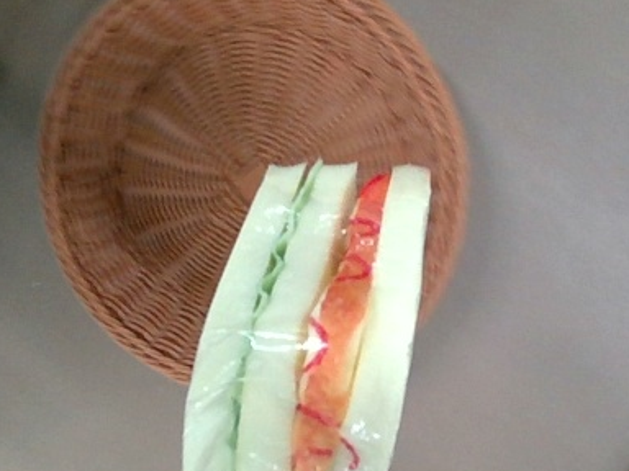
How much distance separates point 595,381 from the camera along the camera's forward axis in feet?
1.474

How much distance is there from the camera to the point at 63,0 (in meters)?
0.491

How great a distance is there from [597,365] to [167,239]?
333mm

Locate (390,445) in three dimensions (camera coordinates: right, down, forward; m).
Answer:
(0.017, 0.047, 0.138)

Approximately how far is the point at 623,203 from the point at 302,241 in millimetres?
335

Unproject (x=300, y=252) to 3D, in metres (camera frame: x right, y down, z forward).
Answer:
(-0.003, 0.005, 0.169)

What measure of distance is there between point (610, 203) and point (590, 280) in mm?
56

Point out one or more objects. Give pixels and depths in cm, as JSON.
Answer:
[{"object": "sandwich", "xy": [312, 385], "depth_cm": 14.0}, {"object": "round basket", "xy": [149, 139], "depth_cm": 47.8}]

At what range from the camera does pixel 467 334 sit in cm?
46.5

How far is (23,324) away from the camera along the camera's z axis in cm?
54.4

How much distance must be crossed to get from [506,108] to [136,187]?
273 mm

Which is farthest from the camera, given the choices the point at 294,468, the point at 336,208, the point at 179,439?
the point at 179,439

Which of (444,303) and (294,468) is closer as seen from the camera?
(294,468)

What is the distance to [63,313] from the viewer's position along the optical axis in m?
0.534

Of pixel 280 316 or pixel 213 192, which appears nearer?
pixel 280 316

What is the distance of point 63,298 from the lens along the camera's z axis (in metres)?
0.532

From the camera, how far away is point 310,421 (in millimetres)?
136

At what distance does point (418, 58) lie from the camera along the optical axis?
39.0 centimetres
